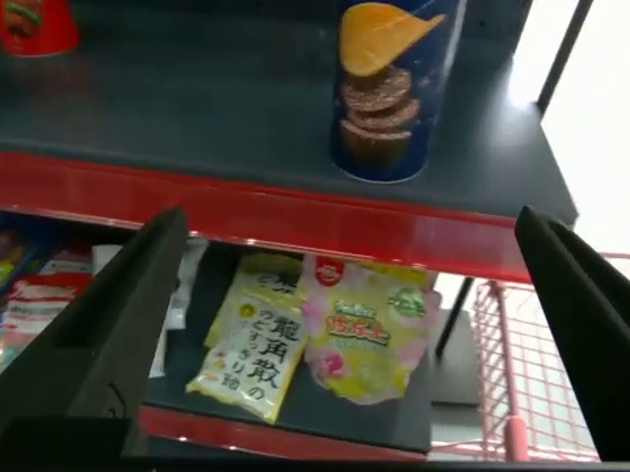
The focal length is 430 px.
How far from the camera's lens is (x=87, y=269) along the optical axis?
0.696 meters

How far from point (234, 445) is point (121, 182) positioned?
45.7 cm

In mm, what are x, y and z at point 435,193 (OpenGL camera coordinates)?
(73, 26, -261)

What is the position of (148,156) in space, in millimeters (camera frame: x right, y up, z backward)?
(-109, 52, -279)

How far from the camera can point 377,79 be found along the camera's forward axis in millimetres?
219

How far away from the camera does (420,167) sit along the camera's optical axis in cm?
26.9

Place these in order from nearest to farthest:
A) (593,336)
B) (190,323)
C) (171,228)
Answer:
(593,336), (171,228), (190,323)

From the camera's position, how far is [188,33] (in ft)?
1.464

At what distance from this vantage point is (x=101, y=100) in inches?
13.20

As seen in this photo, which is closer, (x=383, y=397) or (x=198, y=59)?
(x=198, y=59)

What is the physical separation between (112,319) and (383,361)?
49.3cm

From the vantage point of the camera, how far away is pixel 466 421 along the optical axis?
1.058 m

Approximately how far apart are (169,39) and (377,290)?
1.151 feet

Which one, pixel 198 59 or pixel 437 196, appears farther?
pixel 198 59

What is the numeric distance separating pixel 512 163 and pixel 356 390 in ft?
1.288

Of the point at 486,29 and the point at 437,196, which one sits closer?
the point at 437,196

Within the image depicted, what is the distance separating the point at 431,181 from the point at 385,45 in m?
0.093

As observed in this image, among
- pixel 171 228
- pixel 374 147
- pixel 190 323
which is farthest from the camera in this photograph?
pixel 190 323

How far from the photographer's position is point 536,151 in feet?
0.993

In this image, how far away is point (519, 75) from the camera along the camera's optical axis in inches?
15.63

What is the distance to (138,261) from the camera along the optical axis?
0.098 metres

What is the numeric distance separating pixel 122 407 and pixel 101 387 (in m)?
0.010

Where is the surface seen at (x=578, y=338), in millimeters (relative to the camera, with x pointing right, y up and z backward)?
(57, -22, -93)
